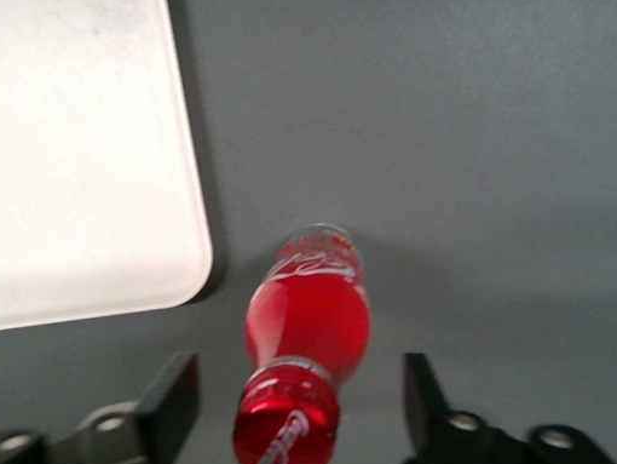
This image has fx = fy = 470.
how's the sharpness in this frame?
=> A bit soft and grainy
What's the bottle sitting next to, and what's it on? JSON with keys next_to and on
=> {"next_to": "cream-white tray", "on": "grey surface"}
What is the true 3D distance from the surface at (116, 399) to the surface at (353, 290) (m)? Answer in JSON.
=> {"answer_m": 0.213}
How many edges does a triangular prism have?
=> A triangular prism has nine edges.
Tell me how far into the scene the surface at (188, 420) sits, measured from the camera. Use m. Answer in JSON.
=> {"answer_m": 0.140}
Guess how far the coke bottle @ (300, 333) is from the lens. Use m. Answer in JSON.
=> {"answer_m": 0.156}
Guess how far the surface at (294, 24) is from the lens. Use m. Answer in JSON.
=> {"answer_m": 0.273}
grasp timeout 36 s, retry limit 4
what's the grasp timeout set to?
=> 36 s
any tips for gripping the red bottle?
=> Close the jaws gently around its body, since the curved, shiny surface could slip.
